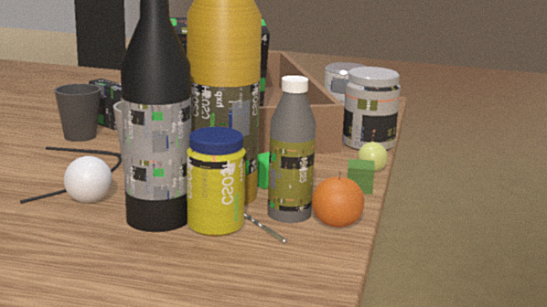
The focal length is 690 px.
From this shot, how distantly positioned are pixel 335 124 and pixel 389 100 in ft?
0.292

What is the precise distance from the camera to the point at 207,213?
774mm

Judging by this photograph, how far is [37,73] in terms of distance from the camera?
1.468m

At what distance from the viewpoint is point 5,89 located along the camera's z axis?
134.0cm

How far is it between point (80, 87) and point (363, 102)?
44.5cm

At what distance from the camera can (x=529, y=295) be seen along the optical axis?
2170 mm

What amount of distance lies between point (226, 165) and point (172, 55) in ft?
0.432

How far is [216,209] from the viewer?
0.771 m

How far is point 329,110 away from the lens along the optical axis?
1038mm

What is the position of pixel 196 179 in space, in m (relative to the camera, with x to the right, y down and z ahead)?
(-0.085, 0.028, 0.766)

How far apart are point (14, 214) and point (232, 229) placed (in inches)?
10.31

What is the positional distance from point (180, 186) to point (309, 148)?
153 millimetres

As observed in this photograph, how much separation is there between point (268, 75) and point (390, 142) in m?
0.413

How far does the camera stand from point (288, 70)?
1.333m

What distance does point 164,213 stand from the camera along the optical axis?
2.591 feet

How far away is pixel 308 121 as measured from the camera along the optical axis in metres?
0.794

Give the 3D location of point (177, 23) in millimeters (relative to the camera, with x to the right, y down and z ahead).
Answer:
(-154, -210, 1121)

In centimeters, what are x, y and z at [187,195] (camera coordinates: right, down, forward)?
(-9.6, 4.7, 78.9)
